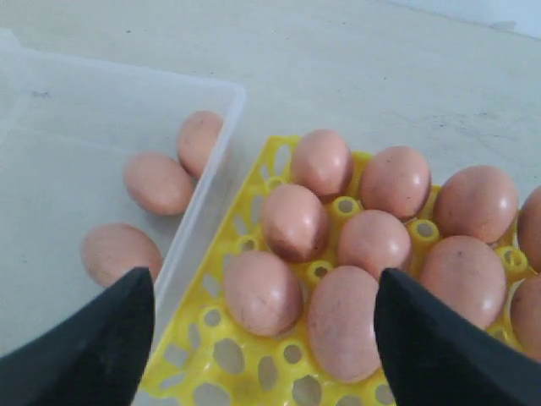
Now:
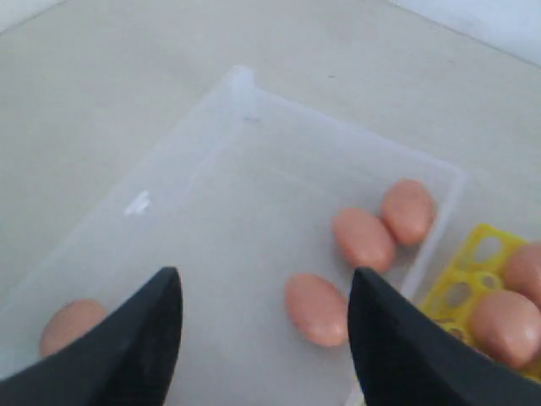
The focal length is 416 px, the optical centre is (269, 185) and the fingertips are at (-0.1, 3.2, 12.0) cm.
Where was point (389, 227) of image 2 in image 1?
[183, 163]
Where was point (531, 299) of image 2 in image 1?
[309, 187]
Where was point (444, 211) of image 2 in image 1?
[224, 131]
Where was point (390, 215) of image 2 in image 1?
[182, 151]
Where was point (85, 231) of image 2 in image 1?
out of view
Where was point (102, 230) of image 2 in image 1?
out of view
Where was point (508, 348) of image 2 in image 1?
[292, 240]
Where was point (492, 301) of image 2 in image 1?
[270, 200]
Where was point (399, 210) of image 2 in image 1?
[187, 143]
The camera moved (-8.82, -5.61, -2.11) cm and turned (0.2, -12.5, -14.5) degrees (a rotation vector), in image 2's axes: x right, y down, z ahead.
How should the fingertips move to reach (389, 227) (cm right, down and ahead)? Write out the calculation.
In image 1: (183, 163)
Lens distortion: small
Without the rotation = (183, 163) rotated by (-0.2, 12.5, 14.5) degrees = (282, 156)
Shift in x = 282 - 389 = -107 px
Pixels from centre = 282 - 269 = 13 px
Depth = (focal length * move right - pixels from centre * move ahead) / shift = (416 * (-8.82) - 13 * (-2.11)) / (-107) = (-3669.12 - (-27.43)) / (-107) = -3641.69 / (-107) = 34.0 cm
Right of the camera = (x - centre x) * depth / focal length = (389 - 269) * 34.0 / 416 = 9.8 cm
Down from the camera = (y - centre y) * depth / focal length = (227 - 185) * 34.0 / 416 = 3.4 cm
From the fingertips = (right, down, depth) - fingertips = (9.8, 3.4, 34.0) - (-0.1, 3.2, 12.0) = (9.9, 0.2, 22.0) cm
Between the fingers? no
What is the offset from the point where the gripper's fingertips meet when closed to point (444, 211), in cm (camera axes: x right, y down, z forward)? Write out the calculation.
In image 1: (224, 131)
Lens distortion: small
Without the rotation = (224, 131) rotated by (-0.2, 12.5, 14.5) degrees = (329, 134)
Shift in x = 329 - 444 = -115 px
Pixels from centre = 329 - 269 = 60 px
Depth = (focal length * move right - pixels from centre * move ahead) / shift = (416 * (-8.82) - 60 * (-2.11)) / (-115) = (-3669.12 - (-126.6)) / (-115) = -3542.52 / (-115) = 30.8 cm
Right of the camera = (x - centre x) * depth / focal length = (444 - 269) * 30.8 / 416 = 13.0 cm
Down from the camera = (y - centre y) * depth / focal length = (211 - 185) * 30.8 / 416 = 1.9 cm
From the fingertips = (right, down, depth) - fingertips = (13.0, 1.9, 30.8) - (-0.1, 3.2, 12.0) = (13.1, -1.3, 18.8) cm
Between the fingers? no
